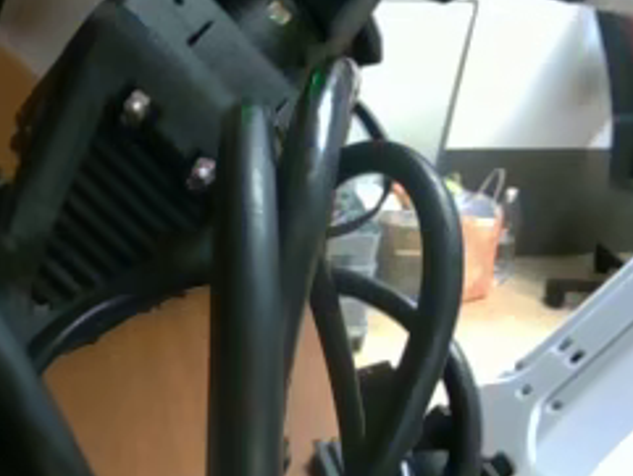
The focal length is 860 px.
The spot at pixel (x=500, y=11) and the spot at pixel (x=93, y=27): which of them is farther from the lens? the spot at pixel (x=500, y=11)
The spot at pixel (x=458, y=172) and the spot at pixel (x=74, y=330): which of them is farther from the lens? the spot at pixel (x=458, y=172)
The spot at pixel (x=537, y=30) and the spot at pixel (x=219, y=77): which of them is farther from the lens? the spot at pixel (x=537, y=30)
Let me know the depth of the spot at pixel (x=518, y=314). 2.71 meters
